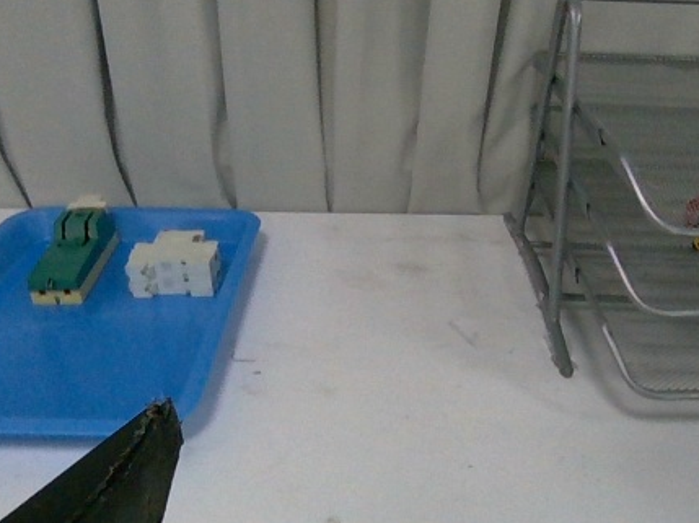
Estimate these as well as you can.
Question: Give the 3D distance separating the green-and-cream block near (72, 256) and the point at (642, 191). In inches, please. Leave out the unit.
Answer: 19.4

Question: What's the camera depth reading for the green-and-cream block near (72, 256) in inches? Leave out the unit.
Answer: 24.2

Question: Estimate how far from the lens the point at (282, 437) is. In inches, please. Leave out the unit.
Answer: 17.9

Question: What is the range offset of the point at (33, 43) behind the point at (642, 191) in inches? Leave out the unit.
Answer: 10.5

